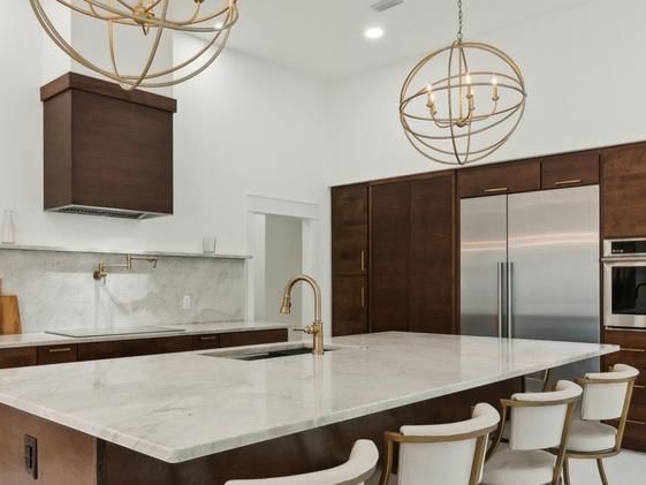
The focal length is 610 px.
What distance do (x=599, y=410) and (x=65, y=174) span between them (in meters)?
3.45

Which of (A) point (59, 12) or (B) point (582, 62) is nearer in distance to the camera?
(A) point (59, 12)

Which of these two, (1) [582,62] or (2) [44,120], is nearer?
(2) [44,120]

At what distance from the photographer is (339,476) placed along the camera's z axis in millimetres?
1283

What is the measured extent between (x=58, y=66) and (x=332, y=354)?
2.88 meters

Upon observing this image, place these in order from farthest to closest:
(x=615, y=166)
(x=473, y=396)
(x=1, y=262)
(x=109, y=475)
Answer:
(x=615, y=166) > (x=1, y=262) > (x=473, y=396) > (x=109, y=475)

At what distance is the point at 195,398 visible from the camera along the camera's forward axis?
69.0 inches

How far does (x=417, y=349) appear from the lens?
3.16 m

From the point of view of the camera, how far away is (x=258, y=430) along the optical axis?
55.2 inches

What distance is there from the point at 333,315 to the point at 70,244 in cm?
307

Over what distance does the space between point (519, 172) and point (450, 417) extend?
309 centimetres

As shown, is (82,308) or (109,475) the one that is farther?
(82,308)

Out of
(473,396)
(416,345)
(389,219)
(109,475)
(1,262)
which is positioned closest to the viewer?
(109,475)

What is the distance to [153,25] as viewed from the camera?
1.68 metres

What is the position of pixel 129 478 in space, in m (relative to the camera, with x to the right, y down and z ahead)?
(-0.50, 0.61, 1.50)

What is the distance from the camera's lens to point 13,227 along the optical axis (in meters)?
4.04

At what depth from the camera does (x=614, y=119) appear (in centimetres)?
488

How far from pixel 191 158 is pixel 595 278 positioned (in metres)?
3.42

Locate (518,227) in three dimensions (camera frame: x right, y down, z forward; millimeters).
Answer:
(1597, -109, 5266)

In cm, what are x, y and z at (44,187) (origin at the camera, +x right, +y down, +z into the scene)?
(-201, -40, 429)

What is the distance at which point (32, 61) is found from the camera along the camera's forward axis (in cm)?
428

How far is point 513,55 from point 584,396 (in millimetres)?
3586

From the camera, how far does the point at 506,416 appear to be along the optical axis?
109 inches
